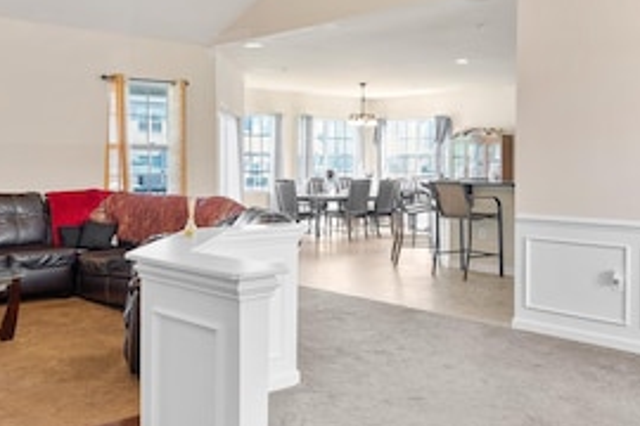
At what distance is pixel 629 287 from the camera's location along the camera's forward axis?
470cm

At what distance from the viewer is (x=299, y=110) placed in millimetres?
13203

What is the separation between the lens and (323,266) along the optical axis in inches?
324

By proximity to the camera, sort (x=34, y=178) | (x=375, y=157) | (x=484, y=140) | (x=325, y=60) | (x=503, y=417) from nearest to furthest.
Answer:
(x=503, y=417)
(x=34, y=178)
(x=325, y=60)
(x=484, y=140)
(x=375, y=157)

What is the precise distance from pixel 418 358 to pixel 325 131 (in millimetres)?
9538

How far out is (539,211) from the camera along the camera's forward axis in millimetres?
5101

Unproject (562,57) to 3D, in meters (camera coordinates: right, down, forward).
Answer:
(1.67, -1.08, 4.86)

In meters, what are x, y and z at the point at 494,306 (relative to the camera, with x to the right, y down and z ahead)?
(1.42, 0.74, 5.99)

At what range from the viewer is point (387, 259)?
8.75 meters

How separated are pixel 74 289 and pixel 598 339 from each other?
169 inches

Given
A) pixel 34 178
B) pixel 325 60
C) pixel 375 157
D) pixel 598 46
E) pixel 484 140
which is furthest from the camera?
pixel 375 157

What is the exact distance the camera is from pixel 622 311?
4.77 metres

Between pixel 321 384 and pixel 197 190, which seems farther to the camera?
pixel 197 190

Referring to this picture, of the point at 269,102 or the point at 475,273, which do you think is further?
the point at 269,102

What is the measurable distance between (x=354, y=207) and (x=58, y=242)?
170 inches

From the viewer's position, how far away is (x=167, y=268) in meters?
2.46

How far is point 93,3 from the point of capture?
22.4ft

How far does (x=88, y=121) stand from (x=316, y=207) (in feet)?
13.2

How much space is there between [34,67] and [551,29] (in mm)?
4929

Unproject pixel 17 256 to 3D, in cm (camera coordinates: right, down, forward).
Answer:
(-255, 35, 608)

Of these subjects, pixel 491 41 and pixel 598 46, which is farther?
pixel 491 41

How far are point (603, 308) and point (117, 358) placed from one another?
3156mm

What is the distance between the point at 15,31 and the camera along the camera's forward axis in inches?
268
